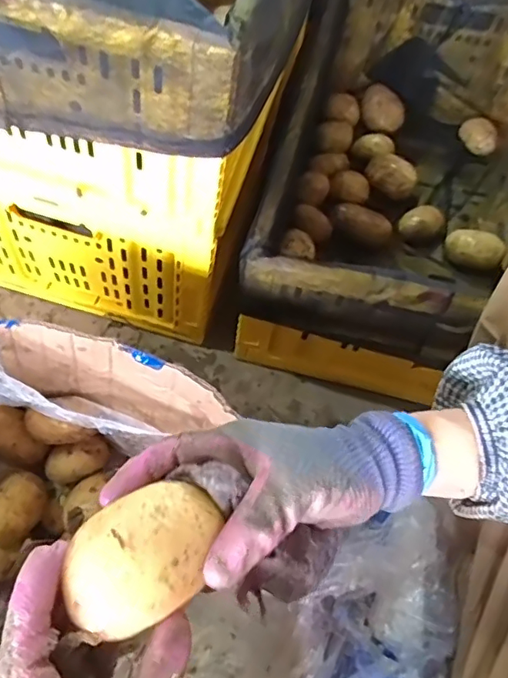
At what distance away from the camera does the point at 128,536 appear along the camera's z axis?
0.777 feet

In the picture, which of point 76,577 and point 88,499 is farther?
point 88,499

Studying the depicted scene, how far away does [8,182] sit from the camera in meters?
0.593

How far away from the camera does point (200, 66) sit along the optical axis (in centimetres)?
42.4

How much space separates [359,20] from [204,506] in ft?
2.926

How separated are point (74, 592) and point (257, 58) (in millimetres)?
411

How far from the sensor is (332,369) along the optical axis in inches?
30.09

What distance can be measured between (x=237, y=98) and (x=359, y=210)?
466 mm

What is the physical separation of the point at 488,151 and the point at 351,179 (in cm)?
28.1

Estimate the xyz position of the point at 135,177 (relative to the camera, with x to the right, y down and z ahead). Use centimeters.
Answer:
(-12.6, -16.1, 55.7)

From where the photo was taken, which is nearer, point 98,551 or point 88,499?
point 98,551

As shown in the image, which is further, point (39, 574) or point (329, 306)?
point (329, 306)

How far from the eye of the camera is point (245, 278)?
624 mm

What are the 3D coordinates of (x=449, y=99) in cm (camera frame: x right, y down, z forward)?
(32.4, -40.5, 102.9)

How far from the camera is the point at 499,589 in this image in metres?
0.362

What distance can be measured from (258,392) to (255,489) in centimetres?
50.7

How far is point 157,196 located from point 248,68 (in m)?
0.171

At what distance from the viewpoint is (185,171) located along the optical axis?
0.534m

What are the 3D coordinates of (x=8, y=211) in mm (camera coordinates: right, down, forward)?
(-300, -150, 638)

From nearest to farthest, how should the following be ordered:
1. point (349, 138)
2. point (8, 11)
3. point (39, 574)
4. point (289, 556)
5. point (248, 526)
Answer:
point (39, 574) < point (248, 526) < point (289, 556) < point (8, 11) < point (349, 138)

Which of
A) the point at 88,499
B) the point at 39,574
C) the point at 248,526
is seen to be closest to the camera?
the point at 39,574

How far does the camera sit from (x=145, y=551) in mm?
236

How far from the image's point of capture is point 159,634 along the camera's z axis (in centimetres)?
23.6
